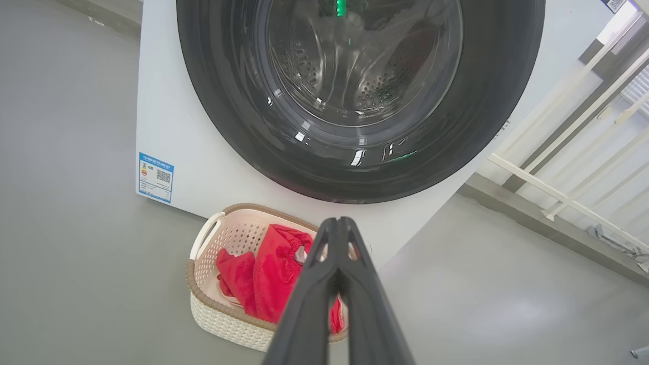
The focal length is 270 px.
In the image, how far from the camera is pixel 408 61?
0.405m

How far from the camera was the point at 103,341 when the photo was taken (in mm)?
388

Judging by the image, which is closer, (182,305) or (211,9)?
(211,9)

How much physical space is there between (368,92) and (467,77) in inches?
5.84

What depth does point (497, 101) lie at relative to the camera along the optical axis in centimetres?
36.2

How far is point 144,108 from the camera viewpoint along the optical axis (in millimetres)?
458

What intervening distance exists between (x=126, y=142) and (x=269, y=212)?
1.442 ft

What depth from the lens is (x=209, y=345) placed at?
438 mm

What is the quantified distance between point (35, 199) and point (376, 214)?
2.097 feet

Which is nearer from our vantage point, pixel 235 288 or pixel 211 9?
pixel 211 9

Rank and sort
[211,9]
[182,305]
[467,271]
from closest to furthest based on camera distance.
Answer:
[211,9] → [182,305] → [467,271]

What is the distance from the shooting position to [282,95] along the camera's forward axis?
0.436 m

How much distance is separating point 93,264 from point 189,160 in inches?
9.01

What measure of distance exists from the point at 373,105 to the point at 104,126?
684 mm

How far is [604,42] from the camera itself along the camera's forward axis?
3.454 ft

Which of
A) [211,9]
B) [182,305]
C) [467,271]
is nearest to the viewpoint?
[211,9]

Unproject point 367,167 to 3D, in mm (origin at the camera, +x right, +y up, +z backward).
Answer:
(71, 24, -446)

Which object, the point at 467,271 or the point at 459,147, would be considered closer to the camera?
the point at 459,147

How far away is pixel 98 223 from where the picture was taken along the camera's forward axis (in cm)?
51.3

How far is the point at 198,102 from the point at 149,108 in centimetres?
8.8

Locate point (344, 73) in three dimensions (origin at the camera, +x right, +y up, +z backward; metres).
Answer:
(0.032, 0.173, -0.435)

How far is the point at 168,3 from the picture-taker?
0.367 metres

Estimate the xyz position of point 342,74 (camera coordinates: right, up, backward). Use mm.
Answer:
(29, 173, -435)
